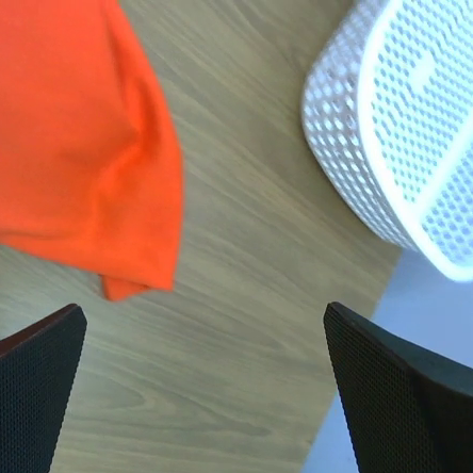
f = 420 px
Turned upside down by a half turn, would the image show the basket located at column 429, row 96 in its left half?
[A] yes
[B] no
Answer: [A]
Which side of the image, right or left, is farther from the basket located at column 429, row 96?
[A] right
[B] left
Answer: [B]
